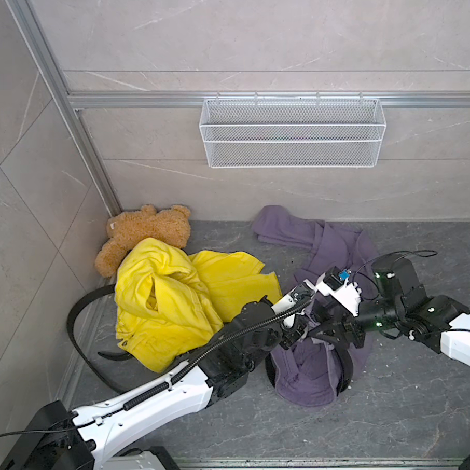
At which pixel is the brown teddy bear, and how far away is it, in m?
(173, 225), 1.088 m
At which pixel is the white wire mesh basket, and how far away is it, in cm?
(244, 140), 95.1 cm
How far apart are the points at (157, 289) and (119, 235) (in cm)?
30.9
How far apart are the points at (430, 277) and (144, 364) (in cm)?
80.4
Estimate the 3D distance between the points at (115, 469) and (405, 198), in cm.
103.5
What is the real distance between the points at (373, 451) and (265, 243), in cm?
63.7
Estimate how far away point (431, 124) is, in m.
1.003
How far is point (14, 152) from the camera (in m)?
0.775
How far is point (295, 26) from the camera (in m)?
0.818
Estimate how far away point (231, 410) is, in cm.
85.6
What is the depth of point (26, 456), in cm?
42.8
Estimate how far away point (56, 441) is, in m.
0.457
